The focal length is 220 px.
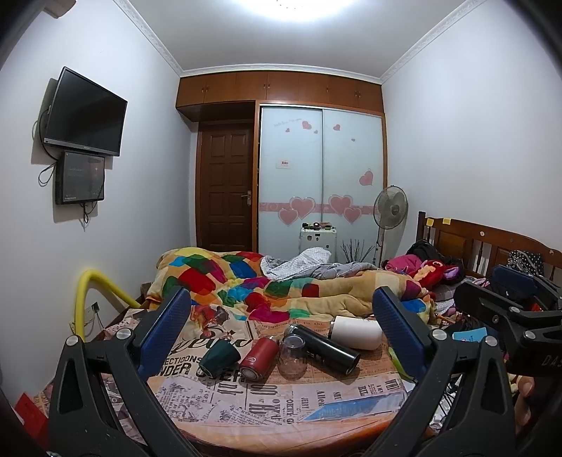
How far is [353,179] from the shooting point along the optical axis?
237.2 cm

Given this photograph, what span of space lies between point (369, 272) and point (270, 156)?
179.7 cm

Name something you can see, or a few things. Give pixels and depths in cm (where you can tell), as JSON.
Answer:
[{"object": "colourful patchwork quilt", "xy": [281, 285], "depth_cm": 106.0}, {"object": "white bottle", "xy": [357, 332], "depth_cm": 48.1}, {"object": "yellow rail", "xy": [90, 275]}, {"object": "fan", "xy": [391, 207], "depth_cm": 188.2}, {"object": "dark green cup", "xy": [218, 359], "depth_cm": 40.9}, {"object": "clear cup", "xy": [293, 356]}]

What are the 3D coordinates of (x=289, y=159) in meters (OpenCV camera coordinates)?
(0.086, -0.756, 2.341)

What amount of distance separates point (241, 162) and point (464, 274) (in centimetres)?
285.2

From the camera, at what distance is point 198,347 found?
50.4cm

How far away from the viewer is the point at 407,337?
0.233 feet

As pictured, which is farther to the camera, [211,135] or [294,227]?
[211,135]

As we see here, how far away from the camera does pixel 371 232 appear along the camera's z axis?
245.0 cm

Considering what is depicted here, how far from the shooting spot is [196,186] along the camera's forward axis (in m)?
2.93

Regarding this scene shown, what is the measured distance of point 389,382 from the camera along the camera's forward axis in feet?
1.18

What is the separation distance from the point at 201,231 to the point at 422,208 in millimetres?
2833

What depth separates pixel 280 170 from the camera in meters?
2.36

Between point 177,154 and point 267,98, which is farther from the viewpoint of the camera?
point 177,154

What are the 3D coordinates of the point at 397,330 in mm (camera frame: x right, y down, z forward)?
(52, 47, 80)

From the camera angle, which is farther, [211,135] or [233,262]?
[211,135]

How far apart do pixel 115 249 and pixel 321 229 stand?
74.96 inches

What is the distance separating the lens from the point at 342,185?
2.38 meters
